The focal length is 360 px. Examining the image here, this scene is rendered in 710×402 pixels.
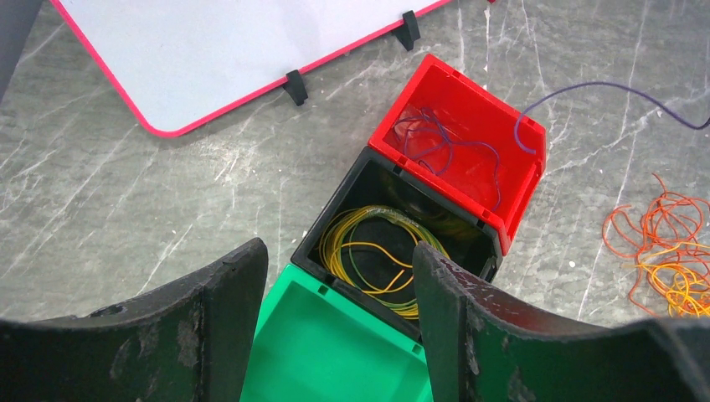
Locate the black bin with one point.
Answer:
(336, 213)

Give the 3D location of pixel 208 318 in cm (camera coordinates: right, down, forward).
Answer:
(-3.6, 2.8, 8.8)

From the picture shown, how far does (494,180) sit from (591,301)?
0.177 metres

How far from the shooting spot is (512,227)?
373mm

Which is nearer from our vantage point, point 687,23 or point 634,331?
point 634,331

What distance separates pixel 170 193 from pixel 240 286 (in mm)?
286

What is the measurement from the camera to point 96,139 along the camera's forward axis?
14.02 inches

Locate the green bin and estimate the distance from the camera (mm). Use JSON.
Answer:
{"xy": [336, 352], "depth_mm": 346}

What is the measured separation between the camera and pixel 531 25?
488 mm

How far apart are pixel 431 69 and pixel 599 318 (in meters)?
0.337

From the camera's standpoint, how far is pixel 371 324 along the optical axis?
0.285m

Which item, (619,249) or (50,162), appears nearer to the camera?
(50,162)

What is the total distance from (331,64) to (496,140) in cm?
20.6

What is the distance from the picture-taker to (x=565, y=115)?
464mm

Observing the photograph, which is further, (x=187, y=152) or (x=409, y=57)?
(x=409, y=57)

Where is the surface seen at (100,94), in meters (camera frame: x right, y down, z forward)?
(-0.260, -0.112, 0.366)

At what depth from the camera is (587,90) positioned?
48.0cm

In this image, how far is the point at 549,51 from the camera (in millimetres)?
483

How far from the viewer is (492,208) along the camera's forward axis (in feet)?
1.344
